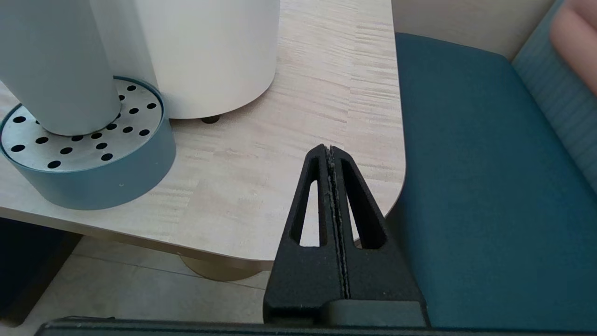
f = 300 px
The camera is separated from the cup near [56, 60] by 7.4in.
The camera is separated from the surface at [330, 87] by 15.3in.
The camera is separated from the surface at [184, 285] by 36.7in.
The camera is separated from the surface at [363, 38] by 19.1in.
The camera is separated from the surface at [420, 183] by 25.6in.
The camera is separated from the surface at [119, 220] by 9.6in.
